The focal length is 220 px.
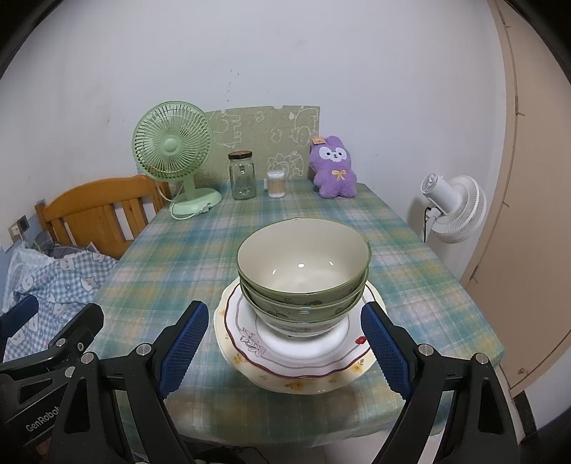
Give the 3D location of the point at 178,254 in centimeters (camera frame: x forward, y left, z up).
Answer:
(42.4, 22.1, -2.0)

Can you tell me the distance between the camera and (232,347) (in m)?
0.204

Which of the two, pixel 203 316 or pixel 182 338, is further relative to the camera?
pixel 203 316

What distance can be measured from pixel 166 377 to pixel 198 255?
0.380m

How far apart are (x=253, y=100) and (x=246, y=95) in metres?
0.030

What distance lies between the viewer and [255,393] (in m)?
0.200

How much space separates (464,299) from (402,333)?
34.0 cm

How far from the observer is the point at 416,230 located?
3.026 ft

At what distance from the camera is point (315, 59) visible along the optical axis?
0.526 m

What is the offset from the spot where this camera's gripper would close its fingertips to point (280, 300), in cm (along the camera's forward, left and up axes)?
(3.1, 0.4, -0.5)

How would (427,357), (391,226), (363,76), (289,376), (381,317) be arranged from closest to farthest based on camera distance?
(427,357) < (381,317) < (289,376) < (391,226) < (363,76)

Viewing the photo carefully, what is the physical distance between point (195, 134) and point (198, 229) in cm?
23.6

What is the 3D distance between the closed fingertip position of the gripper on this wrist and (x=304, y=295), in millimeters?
27

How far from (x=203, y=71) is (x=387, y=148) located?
70.9 cm

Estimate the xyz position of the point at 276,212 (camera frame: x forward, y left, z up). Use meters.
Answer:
(0.571, 0.019, 0.084)

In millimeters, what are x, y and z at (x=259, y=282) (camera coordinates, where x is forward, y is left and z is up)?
(212, 24, -37)

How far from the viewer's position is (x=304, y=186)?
0.731 m

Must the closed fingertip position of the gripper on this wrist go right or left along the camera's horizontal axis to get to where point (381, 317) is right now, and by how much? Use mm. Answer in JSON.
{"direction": "right", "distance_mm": 46}

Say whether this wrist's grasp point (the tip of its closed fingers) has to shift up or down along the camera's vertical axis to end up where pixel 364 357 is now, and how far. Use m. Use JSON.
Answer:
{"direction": "down", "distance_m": 0.073}

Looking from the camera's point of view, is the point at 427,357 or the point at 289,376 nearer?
the point at 427,357

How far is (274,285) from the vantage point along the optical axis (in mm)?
227

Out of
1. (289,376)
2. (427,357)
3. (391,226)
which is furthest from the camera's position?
(391,226)

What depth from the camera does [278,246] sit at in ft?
0.789

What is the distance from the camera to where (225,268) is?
0.385 m

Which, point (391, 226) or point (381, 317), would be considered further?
point (391, 226)

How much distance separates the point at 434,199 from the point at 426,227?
4.89 inches

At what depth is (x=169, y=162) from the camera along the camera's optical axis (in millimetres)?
463
